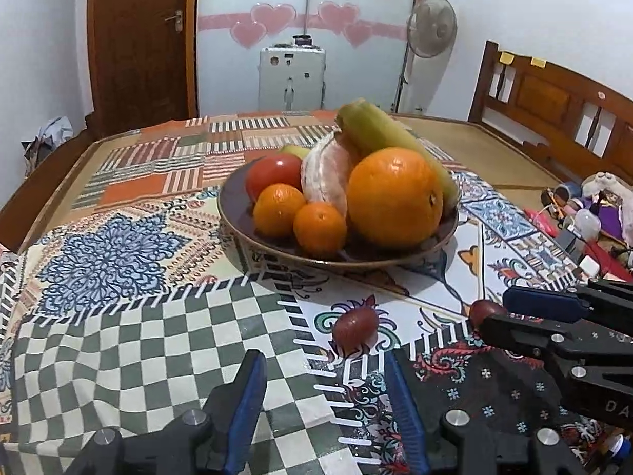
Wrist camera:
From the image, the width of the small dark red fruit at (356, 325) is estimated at 18 mm.
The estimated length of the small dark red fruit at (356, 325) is 27 mm.
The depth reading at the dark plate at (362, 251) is 206 mm.
